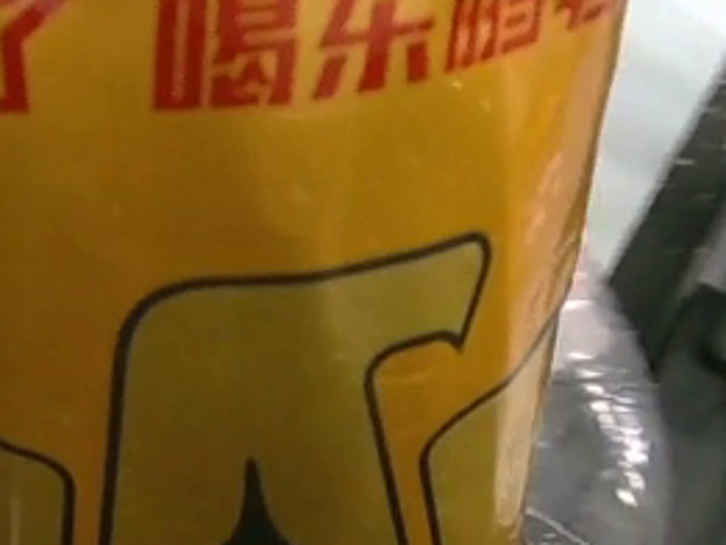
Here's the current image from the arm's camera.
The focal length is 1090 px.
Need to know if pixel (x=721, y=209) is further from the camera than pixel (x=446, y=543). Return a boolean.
True
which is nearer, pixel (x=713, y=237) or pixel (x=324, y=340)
Pixel (x=324, y=340).
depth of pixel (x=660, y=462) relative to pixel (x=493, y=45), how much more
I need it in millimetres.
323 mm.
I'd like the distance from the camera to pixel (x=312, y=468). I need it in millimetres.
71 mm.
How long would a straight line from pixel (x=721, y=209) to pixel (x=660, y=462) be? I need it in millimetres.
157 mm.
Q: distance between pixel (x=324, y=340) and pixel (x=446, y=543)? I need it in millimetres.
22 mm.
